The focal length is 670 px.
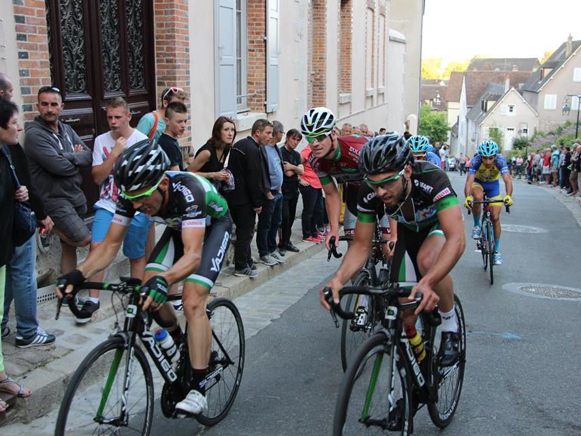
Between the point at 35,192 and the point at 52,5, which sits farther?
the point at 52,5

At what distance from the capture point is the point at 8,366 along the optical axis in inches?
199

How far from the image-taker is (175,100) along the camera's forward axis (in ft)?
23.9

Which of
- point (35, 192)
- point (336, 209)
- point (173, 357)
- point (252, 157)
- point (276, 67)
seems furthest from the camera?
point (276, 67)

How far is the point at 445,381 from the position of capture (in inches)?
182

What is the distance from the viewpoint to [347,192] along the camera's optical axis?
6595mm

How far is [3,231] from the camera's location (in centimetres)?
465

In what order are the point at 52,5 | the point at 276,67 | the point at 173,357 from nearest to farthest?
the point at 173,357 < the point at 52,5 < the point at 276,67

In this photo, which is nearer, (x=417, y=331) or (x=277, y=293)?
(x=417, y=331)

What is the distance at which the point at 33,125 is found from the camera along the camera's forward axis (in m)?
6.03

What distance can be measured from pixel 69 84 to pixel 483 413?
5781 millimetres

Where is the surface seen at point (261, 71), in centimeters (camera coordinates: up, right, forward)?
(293, -59, 1345)

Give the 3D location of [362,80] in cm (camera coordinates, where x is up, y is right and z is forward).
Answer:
(507, 263, 2462)

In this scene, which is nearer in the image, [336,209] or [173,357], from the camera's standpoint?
[173,357]

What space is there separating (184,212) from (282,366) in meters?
2.25

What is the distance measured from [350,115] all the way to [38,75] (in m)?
16.8

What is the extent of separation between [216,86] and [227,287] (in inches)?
174

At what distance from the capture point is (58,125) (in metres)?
6.26

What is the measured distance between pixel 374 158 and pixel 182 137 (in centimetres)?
653

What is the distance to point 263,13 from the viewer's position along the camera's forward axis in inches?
516

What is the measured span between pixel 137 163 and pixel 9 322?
286 centimetres

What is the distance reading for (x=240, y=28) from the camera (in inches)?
517

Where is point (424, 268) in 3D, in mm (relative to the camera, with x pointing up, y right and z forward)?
(-344, 905, 4529)
